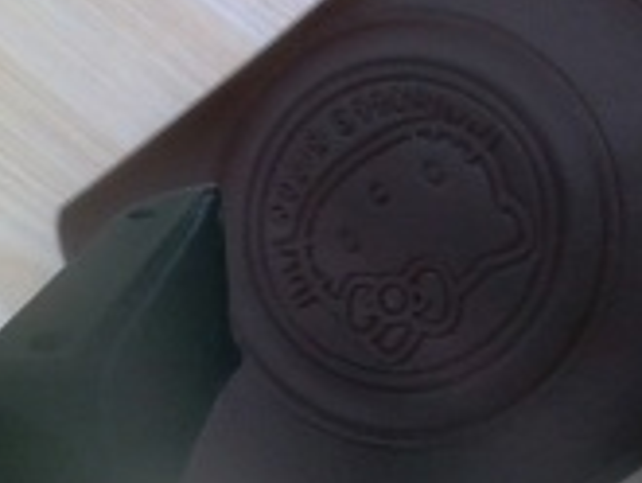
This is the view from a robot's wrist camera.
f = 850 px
> Depth estimate for the surface at (x=278, y=122), please. In mm, please. Just the number.
132
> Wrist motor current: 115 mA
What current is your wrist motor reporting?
115 mA
> is the camera less than 180 millimeters away from the round embossed emblem at (x=406, y=227)
Answer yes or no.
yes
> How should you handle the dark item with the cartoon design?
Grip it gently by its edge so the design isn't scratched.
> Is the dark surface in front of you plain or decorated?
Decorated with a raised design
> Quick one: depth of the spot at (x=476, y=247) in mm? Just the number.
122
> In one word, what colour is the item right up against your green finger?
Brown
